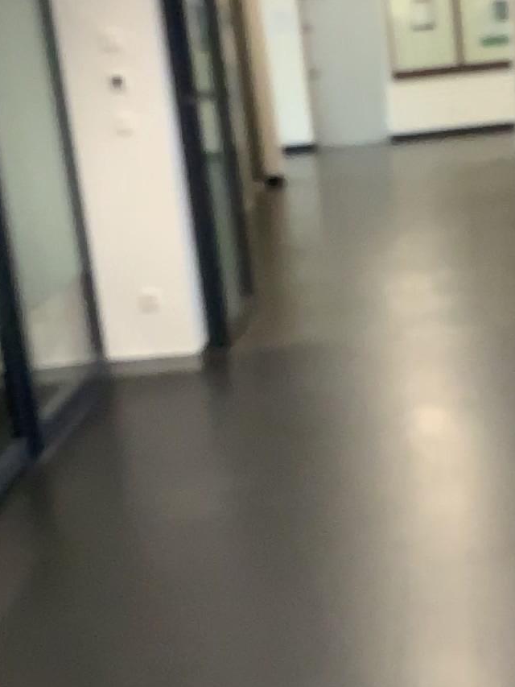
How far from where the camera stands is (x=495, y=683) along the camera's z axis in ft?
9.35

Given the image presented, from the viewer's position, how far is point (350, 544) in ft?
12.3

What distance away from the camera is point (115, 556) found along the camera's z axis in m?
3.90

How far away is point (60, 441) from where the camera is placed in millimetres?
5013
